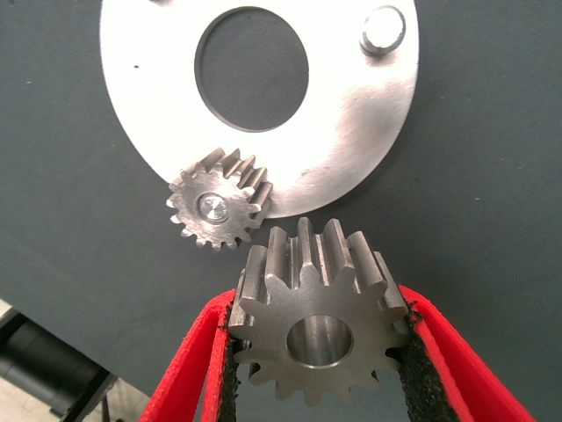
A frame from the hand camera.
- the point at (485, 88) observed depth: 0.13 m
- deeper of the point at (90, 40) and the bare pin near (382, 31): the point at (90, 40)
- the seated gear near (220, 206) distance from the bare pin near (382, 31): 0.09 m
